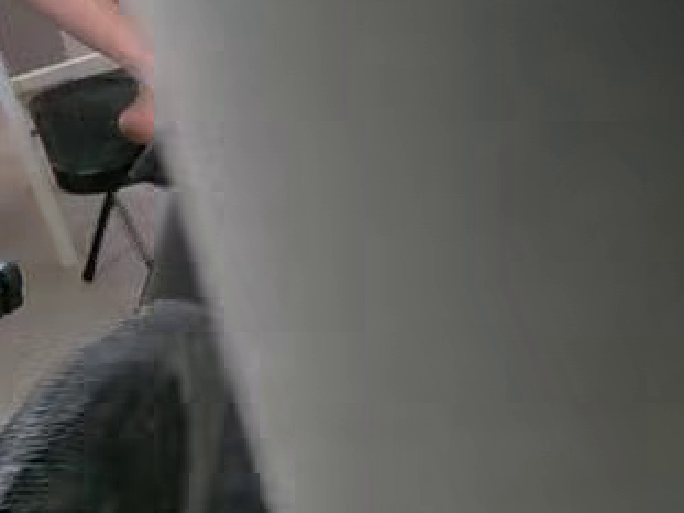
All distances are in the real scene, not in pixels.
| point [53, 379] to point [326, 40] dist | 4.6 centimetres |
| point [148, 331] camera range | 8.4 centimetres |
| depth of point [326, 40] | 4.5 centimetres |
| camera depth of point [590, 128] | 4.3 centimetres |
